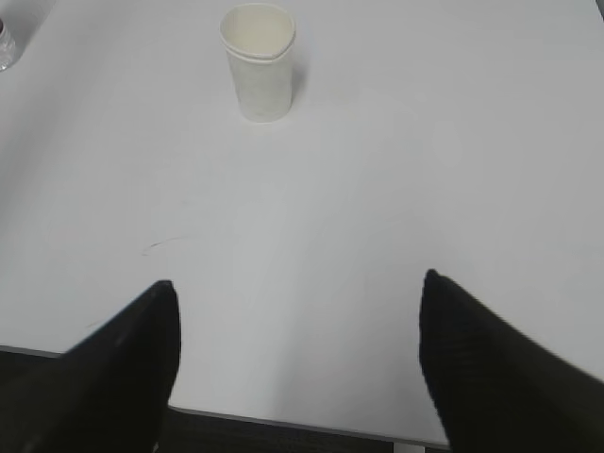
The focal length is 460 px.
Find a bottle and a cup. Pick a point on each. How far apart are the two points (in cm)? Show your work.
Bottle: at (7, 42), depth ≈ 51.2 cm
Cup: at (257, 30), depth ≈ 43.8 cm
Offset across the image ≈ 28.3 cm
Depth offset = 51.2 − 43.8 = 7.4 cm
Straight-line distance = √(offset across the image² + depth offset²) = √(28.3² + 7.4²) = 29.3 cm
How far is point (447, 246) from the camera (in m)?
0.383
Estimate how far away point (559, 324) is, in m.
0.345
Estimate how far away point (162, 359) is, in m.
0.106
